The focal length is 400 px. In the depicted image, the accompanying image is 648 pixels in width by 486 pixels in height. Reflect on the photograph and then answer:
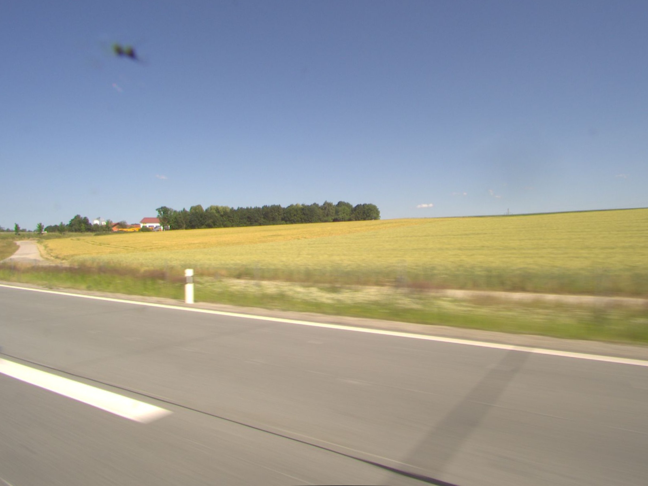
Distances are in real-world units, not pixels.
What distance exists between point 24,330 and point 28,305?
4.58 meters

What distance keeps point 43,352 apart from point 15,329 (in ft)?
9.42

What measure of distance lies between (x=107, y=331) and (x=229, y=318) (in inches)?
97.8

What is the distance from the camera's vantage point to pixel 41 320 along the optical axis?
30.6 feet

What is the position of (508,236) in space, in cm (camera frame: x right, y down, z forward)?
(2541, -89, 5365)

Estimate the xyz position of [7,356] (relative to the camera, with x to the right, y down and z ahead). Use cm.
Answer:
(-470, 162, 608)

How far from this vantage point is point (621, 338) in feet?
23.5

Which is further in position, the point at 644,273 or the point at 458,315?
the point at 644,273

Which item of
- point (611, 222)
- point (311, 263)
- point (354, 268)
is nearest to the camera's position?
point (354, 268)

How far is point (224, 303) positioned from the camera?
42.4 feet

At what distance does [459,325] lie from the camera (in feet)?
28.9

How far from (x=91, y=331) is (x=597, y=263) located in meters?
22.7

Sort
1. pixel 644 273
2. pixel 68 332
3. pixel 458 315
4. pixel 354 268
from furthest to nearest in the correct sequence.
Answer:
pixel 354 268, pixel 644 273, pixel 458 315, pixel 68 332

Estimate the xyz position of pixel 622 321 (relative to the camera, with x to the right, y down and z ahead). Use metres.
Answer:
(6.32, 1.60, 8.12)

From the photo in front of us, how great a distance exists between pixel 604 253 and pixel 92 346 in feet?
106

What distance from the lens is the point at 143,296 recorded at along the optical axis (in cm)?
1517

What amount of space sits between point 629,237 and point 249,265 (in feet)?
130

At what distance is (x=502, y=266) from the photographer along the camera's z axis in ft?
72.6

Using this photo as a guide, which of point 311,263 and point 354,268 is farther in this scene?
point 311,263

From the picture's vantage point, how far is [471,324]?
884 cm

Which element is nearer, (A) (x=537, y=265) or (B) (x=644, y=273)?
(B) (x=644, y=273)

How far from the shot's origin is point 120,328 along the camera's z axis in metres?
8.22

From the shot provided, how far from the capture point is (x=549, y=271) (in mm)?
20621
